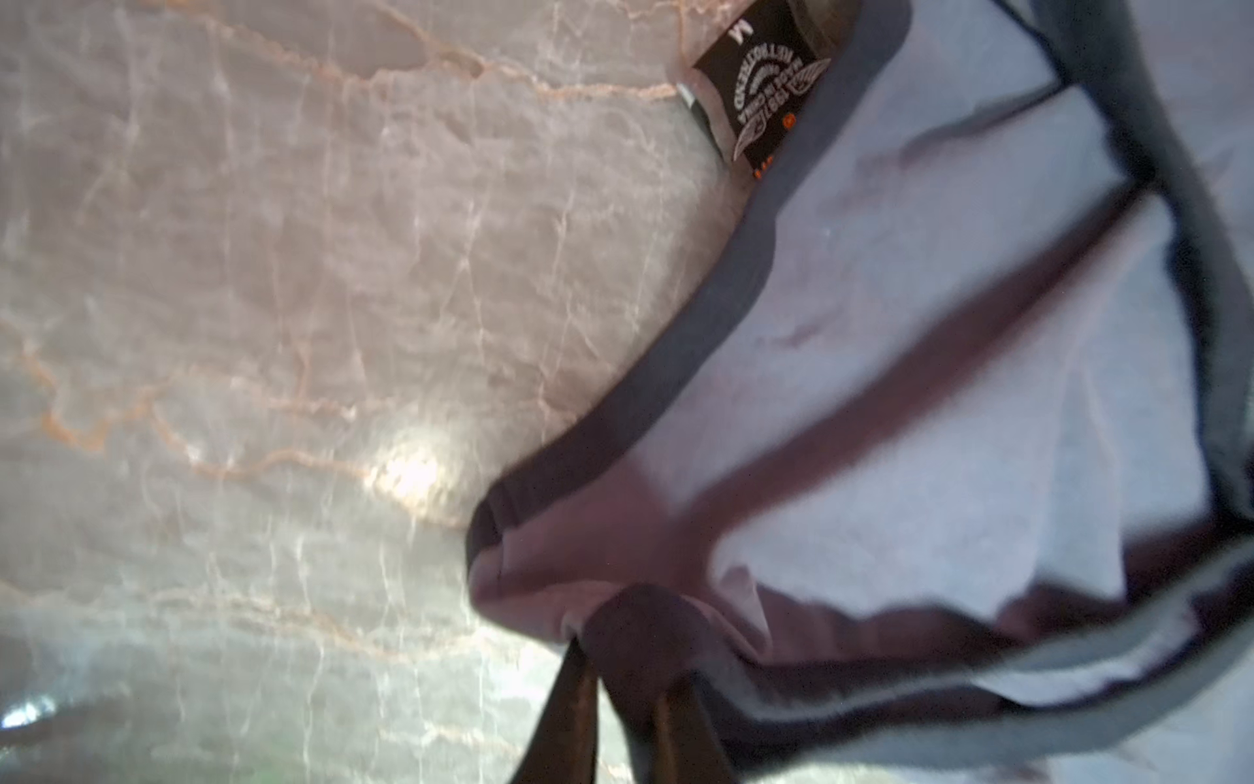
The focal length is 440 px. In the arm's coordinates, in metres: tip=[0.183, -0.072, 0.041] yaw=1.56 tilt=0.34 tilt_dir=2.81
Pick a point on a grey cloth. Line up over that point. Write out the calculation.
Grey cloth: at (895, 504)
Going straight down, the gripper lands at: (619, 643)
Error right in the image ≈ 0.082 m
Error up in the image ≈ 0.015 m
Image right, in the arm's axes = (cos(yaw), sin(yaw)) = (cos(1.56), sin(1.56)) = (0.011, 1.000)
Image up, in the arm's axes = (-sin(yaw), cos(yaw)) = (-1.000, 0.011)
Move = error right × image right + error up × image up = 0.082 × (0.011, 1.000) + 0.015 × (-1.000, 0.011) = (-0.014, 0.082) m
Goal = tip + move = (0.183, -0.072) + (-0.014, 0.082) = (0.169, 0.010) m
Length of the move = √((-0.014)² + 0.082²) = 0.083 m
Lined up before moving (within 0.02 m)? 0.083 ≥ 0.02, so no
